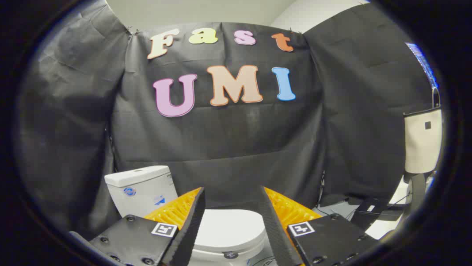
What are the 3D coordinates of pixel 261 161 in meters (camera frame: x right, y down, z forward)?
(0.162, 0.206, 0.895)

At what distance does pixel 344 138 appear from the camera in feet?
2.710

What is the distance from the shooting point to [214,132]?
2.819ft

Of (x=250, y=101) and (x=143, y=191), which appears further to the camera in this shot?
(x=250, y=101)

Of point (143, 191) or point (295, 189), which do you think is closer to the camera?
point (143, 191)

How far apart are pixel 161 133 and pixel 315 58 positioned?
144.5cm

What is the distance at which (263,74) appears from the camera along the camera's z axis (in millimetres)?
893

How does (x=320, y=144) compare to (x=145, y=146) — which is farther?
(x=320, y=144)

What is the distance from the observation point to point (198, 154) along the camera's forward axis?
84.8 cm

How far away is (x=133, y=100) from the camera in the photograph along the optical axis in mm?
772

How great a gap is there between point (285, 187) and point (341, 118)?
0.701 m

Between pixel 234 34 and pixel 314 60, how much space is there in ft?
2.494

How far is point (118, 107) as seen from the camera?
0.731 meters

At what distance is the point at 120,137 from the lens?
28.71 inches

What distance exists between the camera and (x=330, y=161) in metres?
0.912

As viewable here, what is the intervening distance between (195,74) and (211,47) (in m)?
0.267

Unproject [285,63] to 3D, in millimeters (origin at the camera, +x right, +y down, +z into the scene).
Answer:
(376, -603, 942)
